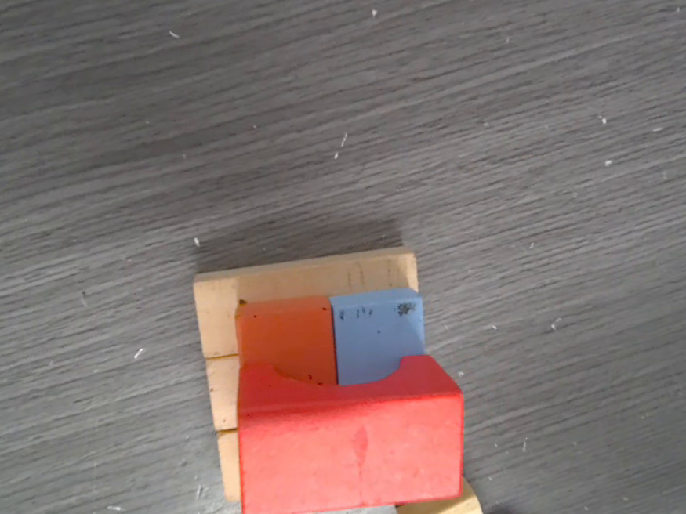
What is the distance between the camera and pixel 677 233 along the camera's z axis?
0.210 metres

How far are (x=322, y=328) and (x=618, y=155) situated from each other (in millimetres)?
129

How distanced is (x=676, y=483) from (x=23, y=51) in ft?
0.960

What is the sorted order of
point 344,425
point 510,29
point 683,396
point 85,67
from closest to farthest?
point 344,425 → point 85,67 → point 510,29 → point 683,396

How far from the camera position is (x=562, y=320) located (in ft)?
0.681

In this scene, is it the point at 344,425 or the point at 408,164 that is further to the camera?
the point at 408,164

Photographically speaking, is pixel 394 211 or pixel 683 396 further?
pixel 683 396

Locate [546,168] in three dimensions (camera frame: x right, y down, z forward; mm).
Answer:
(74, -30, 199)

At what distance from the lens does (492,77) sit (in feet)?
0.627

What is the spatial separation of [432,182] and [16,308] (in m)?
0.150

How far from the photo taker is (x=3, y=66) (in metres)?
0.165

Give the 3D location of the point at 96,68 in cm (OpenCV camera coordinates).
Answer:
(-8.0, -5.7, 17.0)

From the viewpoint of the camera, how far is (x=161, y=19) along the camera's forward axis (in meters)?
0.171

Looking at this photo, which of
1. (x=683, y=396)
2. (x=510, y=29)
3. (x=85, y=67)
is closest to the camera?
(x=85, y=67)

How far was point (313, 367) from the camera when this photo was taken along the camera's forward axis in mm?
163

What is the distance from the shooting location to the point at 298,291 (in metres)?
0.174

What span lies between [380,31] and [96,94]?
3.79 inches

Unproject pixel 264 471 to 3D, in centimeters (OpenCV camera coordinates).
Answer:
(-2.0, 5.2, 13.2)

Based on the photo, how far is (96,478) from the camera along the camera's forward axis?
0.611 feet

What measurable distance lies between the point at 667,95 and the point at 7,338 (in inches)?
9.86

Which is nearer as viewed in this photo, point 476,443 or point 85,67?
point 85,67

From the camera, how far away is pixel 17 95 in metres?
0.167
